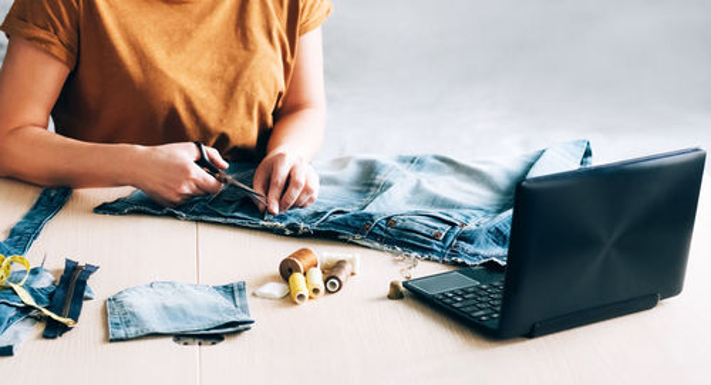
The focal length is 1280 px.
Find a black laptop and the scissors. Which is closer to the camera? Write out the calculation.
Black laptop: pixel (583, 249), depth: about 136.7 cm
Scissors: pixel (223, 175), depth: about 176.6 cm
Depths: 136.7 < 176.6
Closer: black laptop
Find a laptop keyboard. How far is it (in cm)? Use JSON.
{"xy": [475, 300], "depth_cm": 144.6}
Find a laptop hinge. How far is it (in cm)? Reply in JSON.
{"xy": [593, 314], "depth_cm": 141.0}
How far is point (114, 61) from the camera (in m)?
1.912
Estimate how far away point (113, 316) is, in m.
1.407
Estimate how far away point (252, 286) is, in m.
1.506
